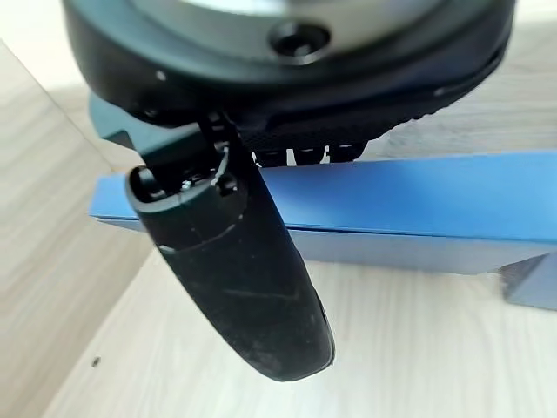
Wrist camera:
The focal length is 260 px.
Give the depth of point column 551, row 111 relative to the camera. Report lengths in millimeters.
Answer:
about 165 mm
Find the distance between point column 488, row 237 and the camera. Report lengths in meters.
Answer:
about 0.087 m
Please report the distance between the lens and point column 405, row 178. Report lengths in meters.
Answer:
about 0.102 m
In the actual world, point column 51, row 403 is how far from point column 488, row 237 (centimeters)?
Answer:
about 43.6 cm
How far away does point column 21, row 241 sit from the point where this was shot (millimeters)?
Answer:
about 290 mm
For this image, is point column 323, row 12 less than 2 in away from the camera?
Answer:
yes
